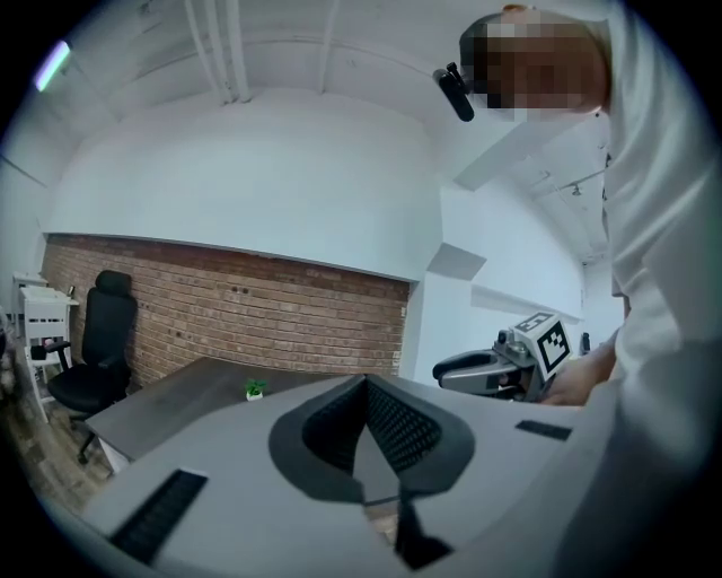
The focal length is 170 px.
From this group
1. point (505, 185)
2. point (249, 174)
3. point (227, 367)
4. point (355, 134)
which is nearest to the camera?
point (227, 367)

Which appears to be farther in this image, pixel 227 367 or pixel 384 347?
pixel 384 347

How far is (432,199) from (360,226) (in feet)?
1.719

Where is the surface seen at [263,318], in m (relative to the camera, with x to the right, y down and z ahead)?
(-0.589, 0.180, 0.952)

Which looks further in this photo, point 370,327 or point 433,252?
point 370,327

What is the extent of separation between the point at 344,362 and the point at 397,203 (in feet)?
3.687

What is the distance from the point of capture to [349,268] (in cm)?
99.5

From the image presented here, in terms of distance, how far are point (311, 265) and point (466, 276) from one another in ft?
3.458

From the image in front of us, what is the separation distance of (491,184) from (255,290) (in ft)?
8.044

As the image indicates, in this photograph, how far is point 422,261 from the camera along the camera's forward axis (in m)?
1.066

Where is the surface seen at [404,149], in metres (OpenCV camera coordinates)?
(0.367, -1.162, 1.158)

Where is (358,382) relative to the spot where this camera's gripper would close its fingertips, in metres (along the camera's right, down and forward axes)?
(-0.009, 0.006, -0.008)

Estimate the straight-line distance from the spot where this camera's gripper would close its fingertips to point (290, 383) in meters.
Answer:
0.900

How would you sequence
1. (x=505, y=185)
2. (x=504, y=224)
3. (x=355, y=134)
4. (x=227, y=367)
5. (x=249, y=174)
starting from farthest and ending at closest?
(x=505, y=185), (x=504, y=224), (x=355, y=134), (x=249, y=174), (x=227, y=367)

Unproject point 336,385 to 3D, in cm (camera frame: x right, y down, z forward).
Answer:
(-1.4, 5.9, 9.6)

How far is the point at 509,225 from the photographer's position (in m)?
1.435

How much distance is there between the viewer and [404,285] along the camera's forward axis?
1.203 meters

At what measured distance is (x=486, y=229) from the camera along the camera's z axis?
1.306 m

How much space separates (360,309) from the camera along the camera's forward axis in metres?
1.108

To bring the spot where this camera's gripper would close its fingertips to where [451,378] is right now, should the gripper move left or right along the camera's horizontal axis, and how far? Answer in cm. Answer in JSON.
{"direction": "right", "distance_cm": 11.5}

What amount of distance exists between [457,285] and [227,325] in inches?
60.11

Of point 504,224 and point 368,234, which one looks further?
point 504,224

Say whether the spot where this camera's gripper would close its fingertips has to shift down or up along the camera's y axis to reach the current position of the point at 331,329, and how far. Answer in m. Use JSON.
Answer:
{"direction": "down", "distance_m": 0.197}

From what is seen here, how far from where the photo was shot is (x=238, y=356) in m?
0.888

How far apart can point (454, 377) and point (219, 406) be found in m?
0.762

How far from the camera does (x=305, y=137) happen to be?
0.966m

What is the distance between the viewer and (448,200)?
94.7 centimetres
